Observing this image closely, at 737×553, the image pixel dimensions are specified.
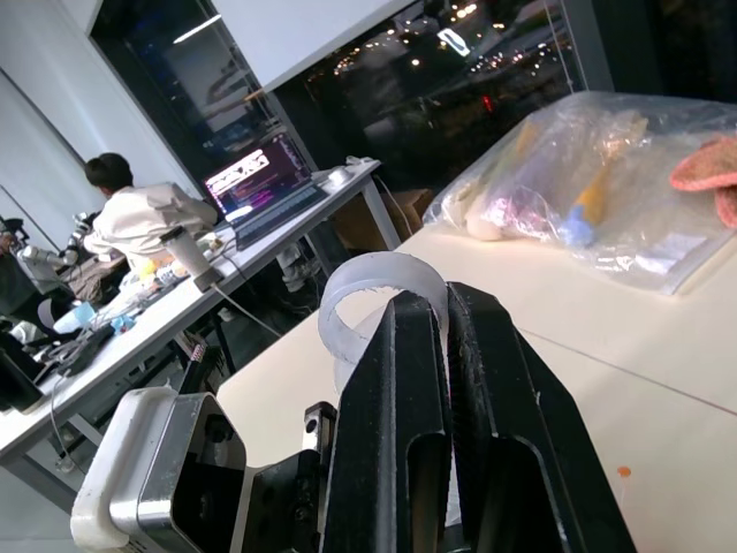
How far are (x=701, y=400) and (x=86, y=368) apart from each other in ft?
4.92

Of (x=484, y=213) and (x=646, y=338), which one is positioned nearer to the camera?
(x=646, y=338)

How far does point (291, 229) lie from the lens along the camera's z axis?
1532 mm

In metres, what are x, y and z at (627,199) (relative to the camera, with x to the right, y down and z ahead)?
(0.311, -0.085, 0.526)

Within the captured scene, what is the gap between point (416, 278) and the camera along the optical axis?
0.10 metres

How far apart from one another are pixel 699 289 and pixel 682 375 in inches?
4.09

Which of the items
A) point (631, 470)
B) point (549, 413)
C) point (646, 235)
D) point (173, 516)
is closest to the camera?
point (549, 413)

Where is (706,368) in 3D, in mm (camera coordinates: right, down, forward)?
(253, 70, 328)

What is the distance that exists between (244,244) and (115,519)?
1.54m

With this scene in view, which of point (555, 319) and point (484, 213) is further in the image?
point (484, 213)

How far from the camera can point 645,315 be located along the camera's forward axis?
15.67 inches

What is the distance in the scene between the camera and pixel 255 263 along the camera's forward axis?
1478mm

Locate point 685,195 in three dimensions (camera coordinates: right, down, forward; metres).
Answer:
(0.350, -0.083, 0.484)

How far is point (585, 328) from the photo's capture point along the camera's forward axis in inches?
16.44

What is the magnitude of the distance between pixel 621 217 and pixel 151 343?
124.2cm

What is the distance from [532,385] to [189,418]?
10.2 cm

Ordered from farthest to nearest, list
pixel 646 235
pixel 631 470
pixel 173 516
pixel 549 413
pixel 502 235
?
pixel 502 235
pixel 646 235
pixel 631 470
pixel 173 516
pixel 549 413

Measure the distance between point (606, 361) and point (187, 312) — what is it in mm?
1227

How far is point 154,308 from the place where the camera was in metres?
1.53

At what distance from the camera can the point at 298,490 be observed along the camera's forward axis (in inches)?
6.13

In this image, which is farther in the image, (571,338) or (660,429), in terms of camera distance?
(571,338)

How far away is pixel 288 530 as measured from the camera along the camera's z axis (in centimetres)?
14.8

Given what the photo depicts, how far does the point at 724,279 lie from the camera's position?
38.9cm
